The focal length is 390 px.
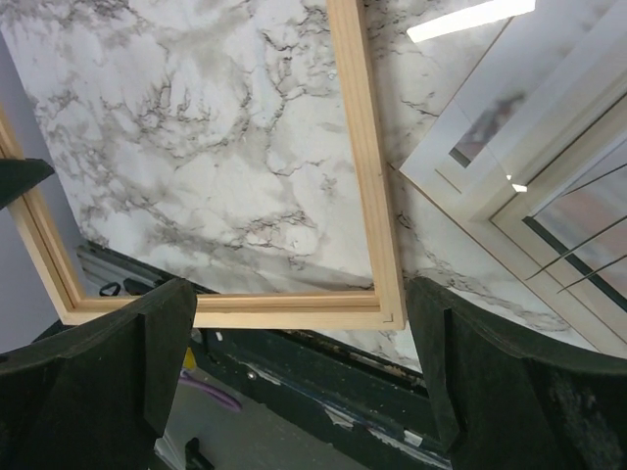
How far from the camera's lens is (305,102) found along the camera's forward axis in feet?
0.854

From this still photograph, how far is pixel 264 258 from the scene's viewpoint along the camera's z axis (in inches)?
14.13

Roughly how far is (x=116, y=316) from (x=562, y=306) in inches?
8.21

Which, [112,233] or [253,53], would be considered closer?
[253,53]

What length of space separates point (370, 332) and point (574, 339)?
141 millimetres

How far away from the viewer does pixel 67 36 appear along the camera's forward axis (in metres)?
0.431

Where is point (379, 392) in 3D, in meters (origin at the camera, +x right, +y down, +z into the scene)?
(0.055, 0.134, 0.332)

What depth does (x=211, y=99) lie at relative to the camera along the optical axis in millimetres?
319

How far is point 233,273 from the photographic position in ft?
1.322

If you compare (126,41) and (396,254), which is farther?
(126,41)

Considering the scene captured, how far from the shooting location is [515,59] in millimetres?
172

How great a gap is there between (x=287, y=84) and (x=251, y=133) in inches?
2.22

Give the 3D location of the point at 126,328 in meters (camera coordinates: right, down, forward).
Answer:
(-0.048, 0.023, 0.097)

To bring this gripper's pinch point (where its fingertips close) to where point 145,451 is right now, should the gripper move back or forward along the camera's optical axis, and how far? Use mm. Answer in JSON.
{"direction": "back", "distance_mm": 43}

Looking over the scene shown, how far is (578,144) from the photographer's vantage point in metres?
0.169

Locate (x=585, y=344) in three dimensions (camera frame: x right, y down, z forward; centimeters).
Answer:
(14.5, 5.8, 20.5)

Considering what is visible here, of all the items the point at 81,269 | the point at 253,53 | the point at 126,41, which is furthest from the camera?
the point at 81,269

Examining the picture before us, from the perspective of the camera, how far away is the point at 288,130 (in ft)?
0.917

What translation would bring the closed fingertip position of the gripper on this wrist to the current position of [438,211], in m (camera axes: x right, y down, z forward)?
(0.079, -0.035, 0.081)

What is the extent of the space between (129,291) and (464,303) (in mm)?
595

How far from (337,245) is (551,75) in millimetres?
172

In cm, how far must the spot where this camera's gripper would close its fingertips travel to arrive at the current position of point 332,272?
16.1

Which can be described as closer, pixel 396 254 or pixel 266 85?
pixel 396 254

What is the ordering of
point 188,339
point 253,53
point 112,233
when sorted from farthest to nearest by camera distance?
point 112,233 → point 253,53 → point 188,339

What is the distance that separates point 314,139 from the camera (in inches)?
10.54

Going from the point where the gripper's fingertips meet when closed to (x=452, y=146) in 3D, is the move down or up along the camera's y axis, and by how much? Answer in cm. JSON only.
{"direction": "up", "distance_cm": 6.8}

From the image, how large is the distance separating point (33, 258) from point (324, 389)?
305 millimetres
